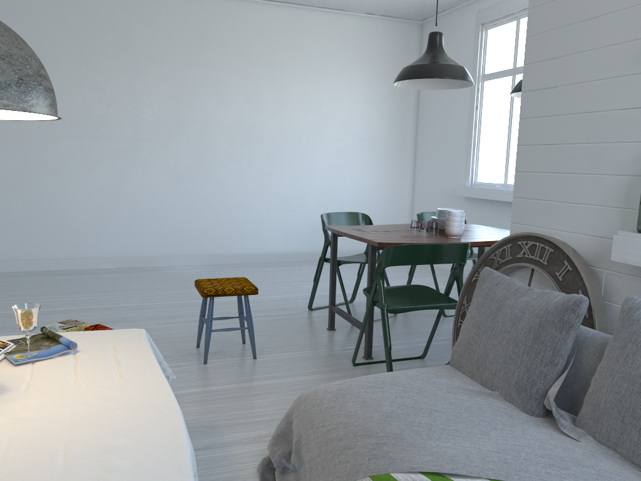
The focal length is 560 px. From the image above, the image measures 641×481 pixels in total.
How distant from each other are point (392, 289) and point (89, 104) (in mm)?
5100

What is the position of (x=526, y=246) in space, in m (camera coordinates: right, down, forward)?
(1.13, -0.02, 3.04)

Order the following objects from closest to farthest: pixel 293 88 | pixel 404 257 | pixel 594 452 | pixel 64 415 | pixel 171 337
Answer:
pixel 64 415
pixel 594 452
pixel 404 257
pixel 171 337
pixel 293 88

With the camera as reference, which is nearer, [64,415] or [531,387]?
[64,415]

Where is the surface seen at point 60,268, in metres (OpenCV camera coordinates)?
(-3.41, 0.24, 7.27)

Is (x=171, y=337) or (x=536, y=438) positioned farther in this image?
(x=171, y=337)

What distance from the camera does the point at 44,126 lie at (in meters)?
6.97

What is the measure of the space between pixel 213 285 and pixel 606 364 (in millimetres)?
2786

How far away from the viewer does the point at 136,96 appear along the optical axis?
7284 millimetres

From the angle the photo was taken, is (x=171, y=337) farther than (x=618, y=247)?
Yes

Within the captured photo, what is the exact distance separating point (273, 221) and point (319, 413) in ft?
19.8

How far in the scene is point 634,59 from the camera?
2.46 m

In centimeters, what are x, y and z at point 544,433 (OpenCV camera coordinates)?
(80, 65, 199)

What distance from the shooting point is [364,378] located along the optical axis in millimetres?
2497

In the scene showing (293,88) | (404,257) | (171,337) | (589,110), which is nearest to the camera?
(589,110)

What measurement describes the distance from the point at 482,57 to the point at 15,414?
702 cm

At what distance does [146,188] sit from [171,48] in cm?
189

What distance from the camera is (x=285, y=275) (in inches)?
289

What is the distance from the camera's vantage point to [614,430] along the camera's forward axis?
1.87 meters

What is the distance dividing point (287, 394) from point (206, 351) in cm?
81

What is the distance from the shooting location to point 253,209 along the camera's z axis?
8.07m

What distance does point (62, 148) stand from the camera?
7078mm

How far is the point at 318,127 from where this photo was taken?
822cm
